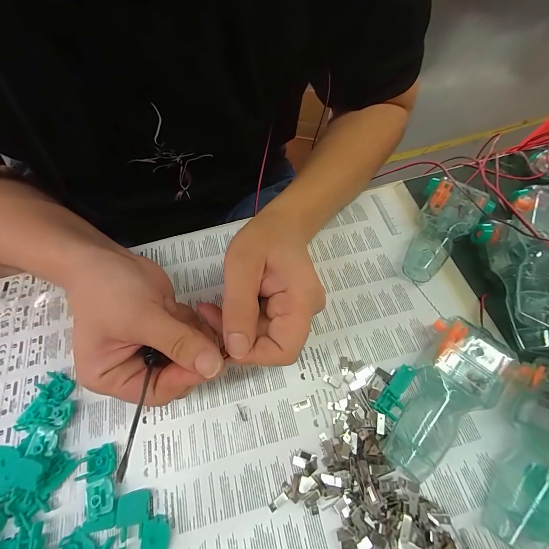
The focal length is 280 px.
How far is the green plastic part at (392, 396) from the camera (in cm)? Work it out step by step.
Edge pixels: (412, 366), (383, 414)
Physical size: about 4.3 cm
Size in the image = sqrt((412 - 383)^2 + (414 - 366)^2) = 56 px
Distance from the camera = focal length * physical size / size in the image = 280 * 4.3 / 56 = 21.5 cm
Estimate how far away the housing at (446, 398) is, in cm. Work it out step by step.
Edge pixels: (482, 329), (411, 480)
Physical size: about 12.3 cm
Size in the image = sqrt((482 - 411)^2 + (480 - 329)^2) = 167 px
Distance from the camera = focal length * physical size / size in the image = 280 * 12.3 / 167 = 20.6 cm
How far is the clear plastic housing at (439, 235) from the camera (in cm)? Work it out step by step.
Edge pixels: (478, 189), (403, 274)
Physical size: about 11.1 cm
Size in the image = sqrt((478 - 403)^2 + (274 - 189)^2) = 113 px
Distance from the camera = focal length * physical size / size in the image = 280 * 11.1 / 113 = 27.5 cm
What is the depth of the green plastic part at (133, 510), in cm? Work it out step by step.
Edge pixels: (133, 490), (133, 525)
Physical size: about 2.4 cm
Size in the image = 525 - 490 = 35 px
Distance from the camera = focal length * physical size / size in the image = 280 * 2.4 / 35 = 19.2 cm
